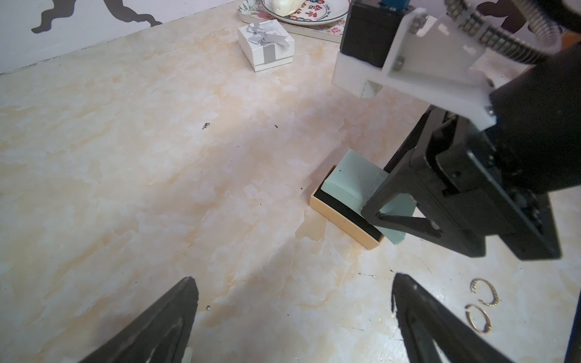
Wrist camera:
Is the grey bow right of the gripper or left of it? Use a full sentence. To line up with the grey bow, the gripper must shift left.
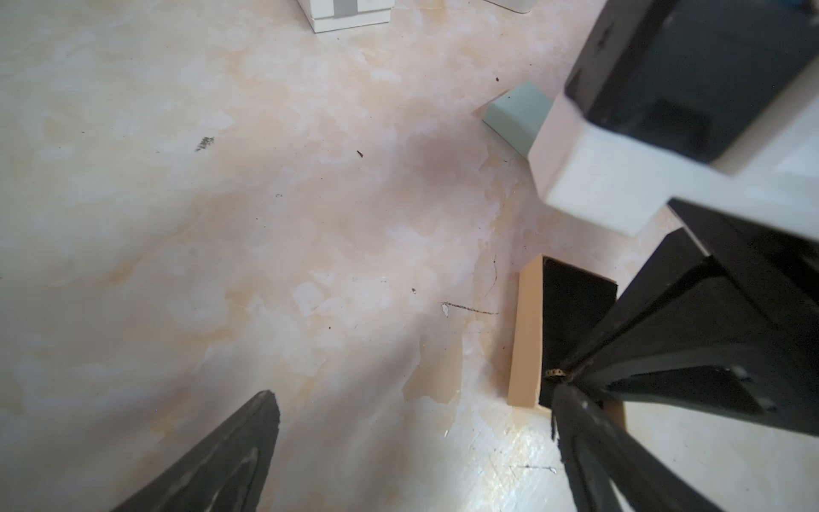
Is the box at (567, 297) right of the gripper or left of it? Use a full sentence. To line up with the box at (567, 297), the gripper must shift right.
